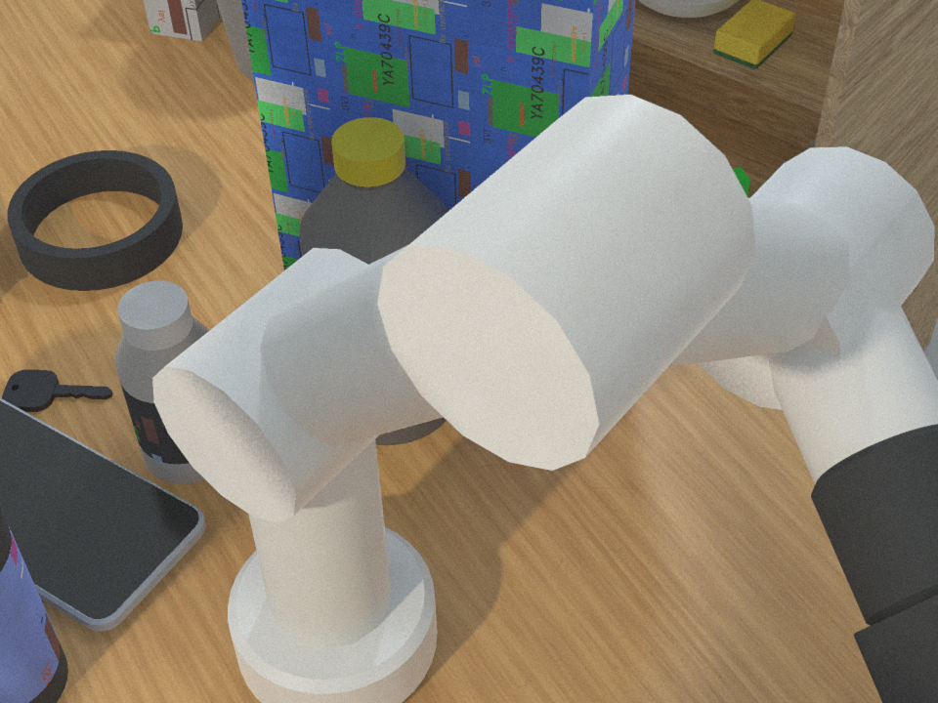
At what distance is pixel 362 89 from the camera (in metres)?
0.603

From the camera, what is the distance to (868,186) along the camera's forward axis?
46.2 centimetres

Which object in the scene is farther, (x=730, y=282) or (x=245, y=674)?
(x=245, y=674)

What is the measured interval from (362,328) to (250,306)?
0.287 ft

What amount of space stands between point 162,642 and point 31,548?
78mm

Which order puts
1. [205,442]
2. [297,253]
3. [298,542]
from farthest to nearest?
[297,253] > [298,542] > [205,442]

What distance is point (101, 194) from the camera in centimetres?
79.1

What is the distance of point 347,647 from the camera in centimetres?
54.1

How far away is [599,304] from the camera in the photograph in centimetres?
29.9

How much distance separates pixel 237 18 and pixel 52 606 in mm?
390

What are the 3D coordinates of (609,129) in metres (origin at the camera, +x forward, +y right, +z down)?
(0.327, 0.034, -0.053)

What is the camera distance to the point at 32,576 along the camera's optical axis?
59.9 centimetres

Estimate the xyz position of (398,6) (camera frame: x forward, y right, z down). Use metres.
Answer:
(0.564, -0.029, -0.142)

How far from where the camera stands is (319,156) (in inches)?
25.27

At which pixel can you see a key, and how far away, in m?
(45,390), 0.681 m

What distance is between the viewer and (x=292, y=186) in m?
0.664

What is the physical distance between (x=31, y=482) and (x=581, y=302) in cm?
41.4

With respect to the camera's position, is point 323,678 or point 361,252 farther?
point 361,252
